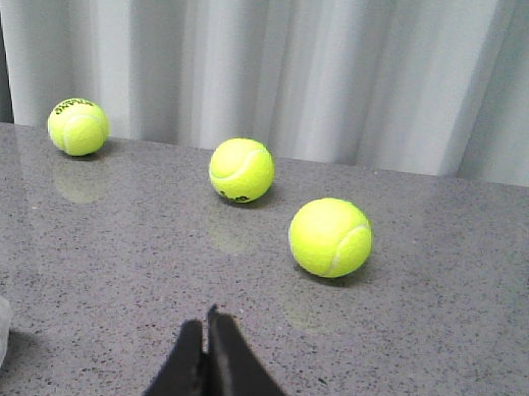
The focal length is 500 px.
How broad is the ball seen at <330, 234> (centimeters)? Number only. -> 6.5
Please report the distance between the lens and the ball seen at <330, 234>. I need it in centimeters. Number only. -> 39.5
